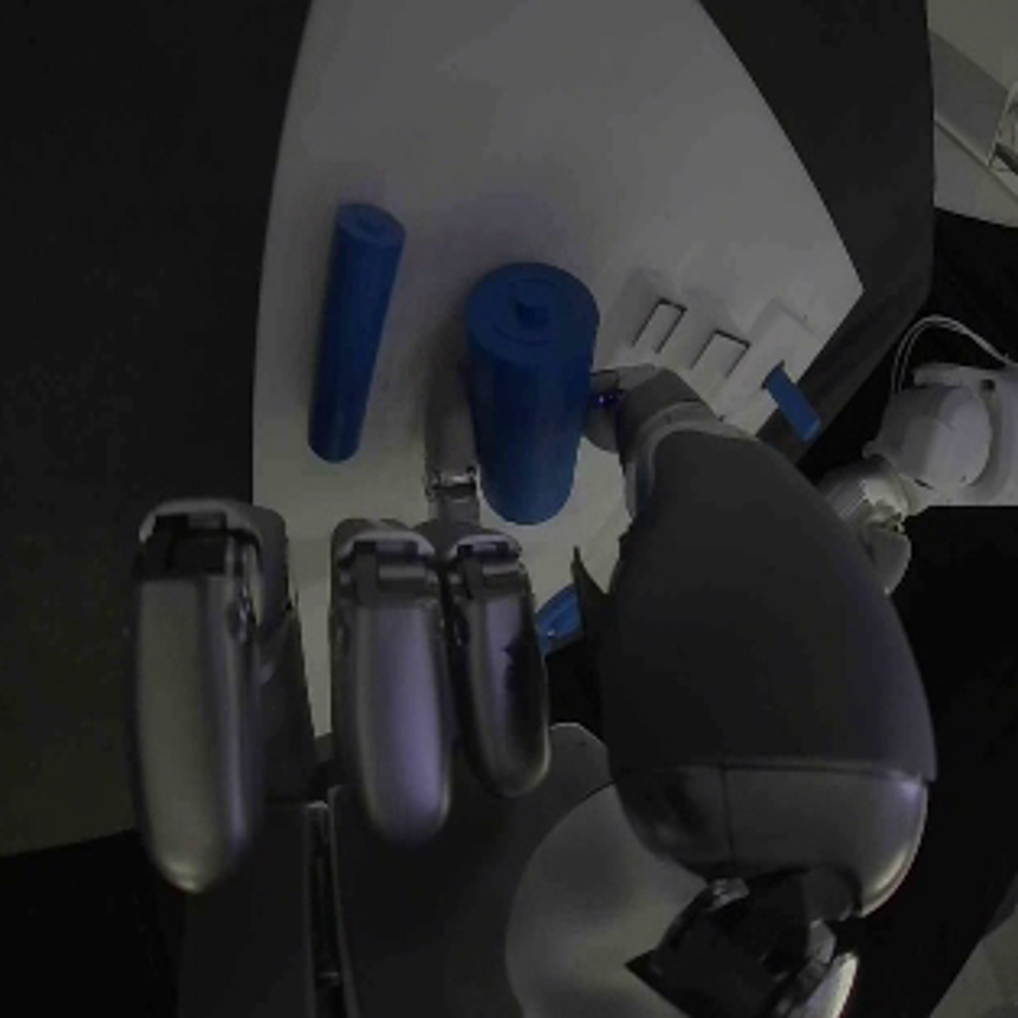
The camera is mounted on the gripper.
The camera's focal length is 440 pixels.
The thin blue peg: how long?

about 5 cm

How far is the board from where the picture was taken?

about 8 cm

